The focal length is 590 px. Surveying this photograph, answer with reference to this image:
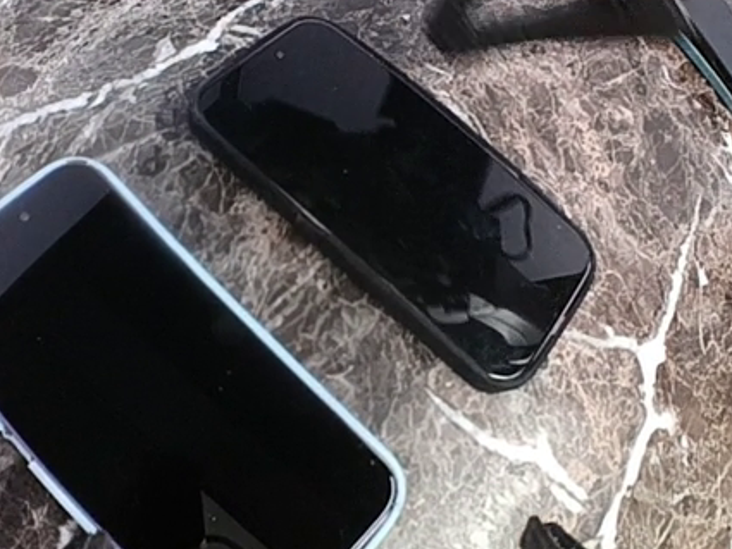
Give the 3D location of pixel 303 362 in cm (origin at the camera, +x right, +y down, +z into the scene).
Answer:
(-1.9, 2.7, 18.0)

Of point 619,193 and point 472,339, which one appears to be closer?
point 472,339

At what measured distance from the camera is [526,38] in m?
0.166

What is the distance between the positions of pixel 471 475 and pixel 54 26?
227mm

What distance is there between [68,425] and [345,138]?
0.427ft

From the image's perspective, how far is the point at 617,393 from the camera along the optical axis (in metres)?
0.209

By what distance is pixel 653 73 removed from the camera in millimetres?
293

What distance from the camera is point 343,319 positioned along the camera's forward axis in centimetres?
18.8

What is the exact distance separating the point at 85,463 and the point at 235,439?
0.042 meters

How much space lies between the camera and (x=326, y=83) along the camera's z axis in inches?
8.26

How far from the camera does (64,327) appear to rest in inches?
5.94

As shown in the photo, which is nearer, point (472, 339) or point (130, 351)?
point (130, 351)

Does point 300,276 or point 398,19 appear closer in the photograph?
point 300,276

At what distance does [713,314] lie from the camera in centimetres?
23.9

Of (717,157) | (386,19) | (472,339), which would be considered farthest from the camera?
(717,157)

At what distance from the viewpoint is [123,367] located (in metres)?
0.152

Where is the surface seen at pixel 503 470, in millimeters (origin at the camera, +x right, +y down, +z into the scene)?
(46, 64, 185)

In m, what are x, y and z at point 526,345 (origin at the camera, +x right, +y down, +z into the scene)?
(0.054, 0.024, 0.193)

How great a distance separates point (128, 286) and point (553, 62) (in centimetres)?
22.1

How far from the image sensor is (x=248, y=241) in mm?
189

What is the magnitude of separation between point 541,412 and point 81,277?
0.156 meters

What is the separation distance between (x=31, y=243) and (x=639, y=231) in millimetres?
236

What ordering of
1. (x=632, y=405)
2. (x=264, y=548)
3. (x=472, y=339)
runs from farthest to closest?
(x=632, y=405) > (x=472, y=339) > (x=264, y=548)
